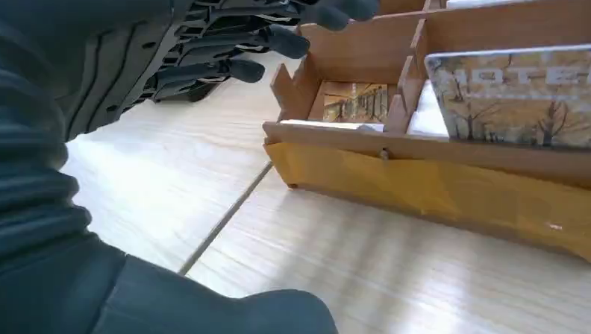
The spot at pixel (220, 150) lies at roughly 39 cm from the camera.
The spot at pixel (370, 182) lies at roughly 21 cm from the camera.
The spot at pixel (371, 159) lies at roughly 19 cm from the camera.
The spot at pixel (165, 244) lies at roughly 29 cm from the camera.
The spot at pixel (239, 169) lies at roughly 34 cm from the camera.
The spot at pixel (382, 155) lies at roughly 18 cm from the camera.
